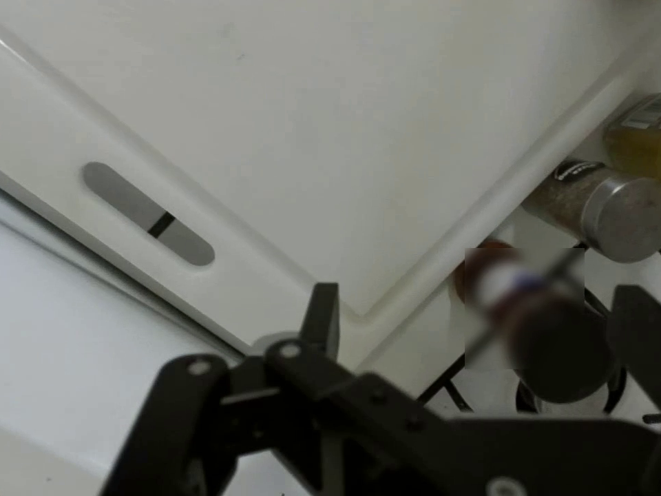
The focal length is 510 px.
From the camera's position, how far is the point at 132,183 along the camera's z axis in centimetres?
25.9

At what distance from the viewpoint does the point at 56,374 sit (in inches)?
9.90

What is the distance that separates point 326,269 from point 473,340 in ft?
0.46

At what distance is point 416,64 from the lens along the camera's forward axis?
25.2 centimetres

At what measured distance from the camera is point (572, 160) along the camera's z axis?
11.28 inches

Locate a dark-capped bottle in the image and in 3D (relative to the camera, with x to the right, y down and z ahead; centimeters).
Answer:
(562,355), at (10.8, 5.0, 22.6)

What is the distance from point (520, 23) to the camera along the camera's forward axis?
251 mm

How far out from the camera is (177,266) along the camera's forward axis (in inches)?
10.86

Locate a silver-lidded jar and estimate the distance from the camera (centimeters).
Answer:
(628, 216), 23.7 centimeters

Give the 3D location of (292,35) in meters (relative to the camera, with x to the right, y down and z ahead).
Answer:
(-0.017, -0.101, 0.243)

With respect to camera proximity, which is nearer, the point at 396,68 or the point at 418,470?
the point at 418,470

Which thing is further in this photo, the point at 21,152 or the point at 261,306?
the point at 261,306

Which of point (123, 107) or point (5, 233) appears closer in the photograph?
point (123, 107)

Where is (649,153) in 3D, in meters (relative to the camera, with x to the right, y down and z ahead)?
(0.183, -0.054, 0.275)

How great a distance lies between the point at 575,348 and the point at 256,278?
16.7 cm

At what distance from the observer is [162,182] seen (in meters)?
0.26

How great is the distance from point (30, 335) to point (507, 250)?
0.27 meters

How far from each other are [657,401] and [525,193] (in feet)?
0.57

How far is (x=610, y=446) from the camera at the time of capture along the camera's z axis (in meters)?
0.08
